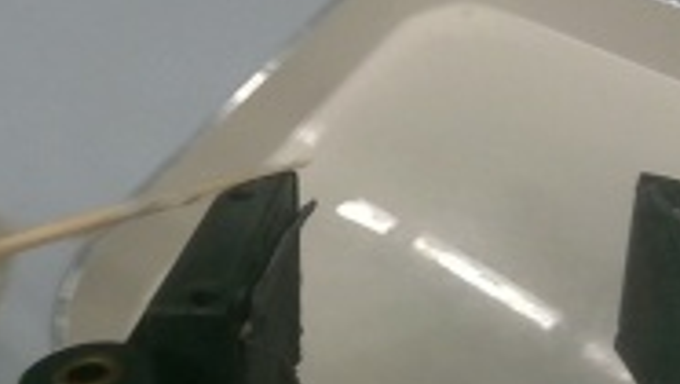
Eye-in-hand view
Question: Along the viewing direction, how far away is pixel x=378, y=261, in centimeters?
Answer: 18.0 cm

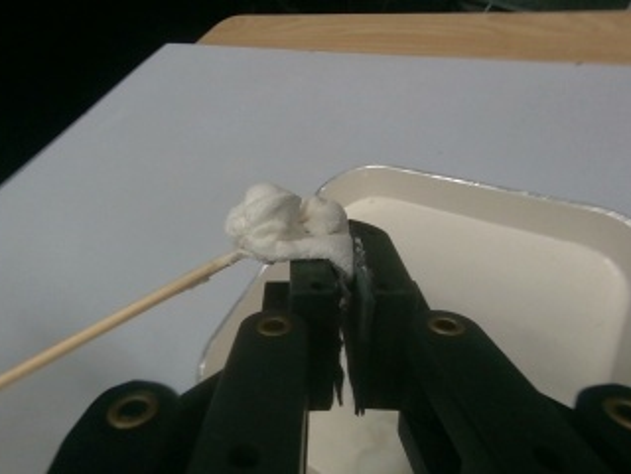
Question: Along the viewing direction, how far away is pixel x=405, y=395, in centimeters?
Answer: 7.7 cm

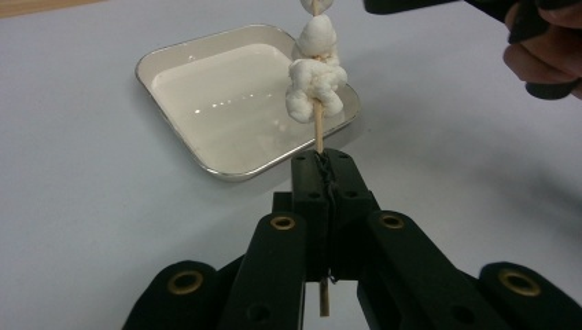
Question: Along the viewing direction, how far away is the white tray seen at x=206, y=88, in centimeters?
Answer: 26.4 cm

